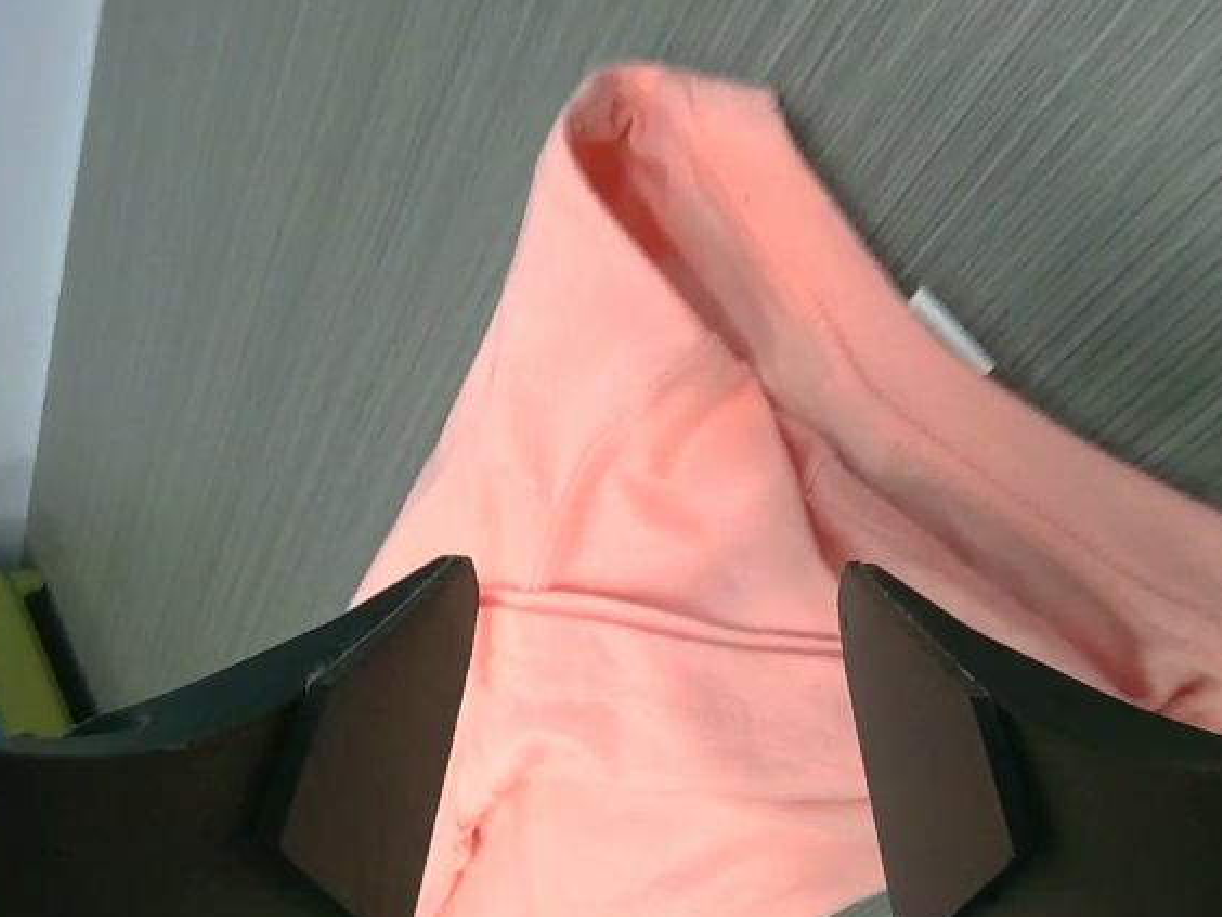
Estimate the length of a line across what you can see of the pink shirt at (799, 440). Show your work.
Physical size ≈ 21.6 cm
Edge pixels: (776, 107), (833, 911)
Size in the image = sqrt((833 - 776)^2 + (911 - 107)^2) = 806 px
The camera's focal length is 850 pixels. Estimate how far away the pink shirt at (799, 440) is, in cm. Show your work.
Distance from the camera = focal length * physical size / size in the image = 850 * 21.6 / 806 = 22.8 cm
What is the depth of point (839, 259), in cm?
20.5
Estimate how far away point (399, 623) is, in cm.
10.8
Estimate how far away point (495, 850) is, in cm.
34.0
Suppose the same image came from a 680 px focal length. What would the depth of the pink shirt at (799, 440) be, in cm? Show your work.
Distance from the camera = focal length * physical size / size in the image = 680 * 21.6 / 806 = 18.2 cm
